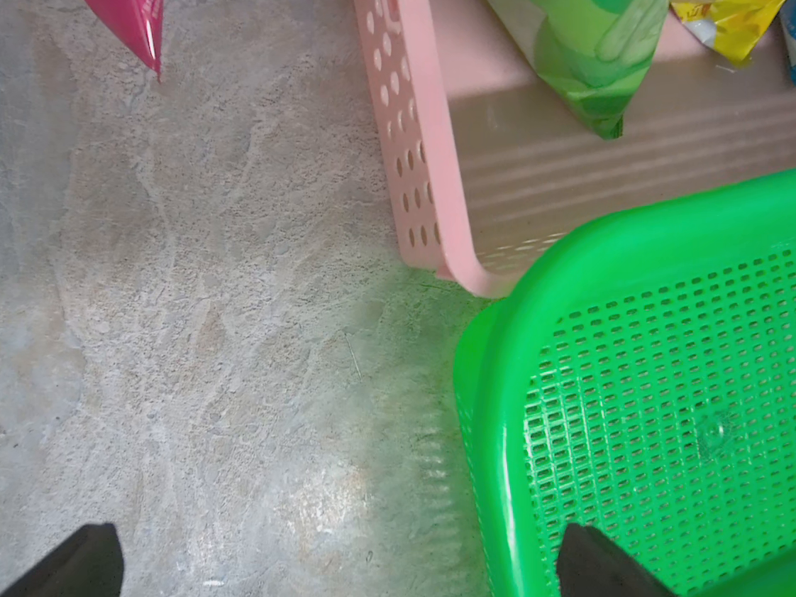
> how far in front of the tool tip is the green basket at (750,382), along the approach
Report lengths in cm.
Around 15.3 cm
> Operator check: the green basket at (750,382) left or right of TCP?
Right
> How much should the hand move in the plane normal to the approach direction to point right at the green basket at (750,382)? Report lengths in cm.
23.4 cm right; 9.1 cm down
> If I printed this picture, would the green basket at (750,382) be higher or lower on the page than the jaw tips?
Higher
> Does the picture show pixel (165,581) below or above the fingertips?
Below
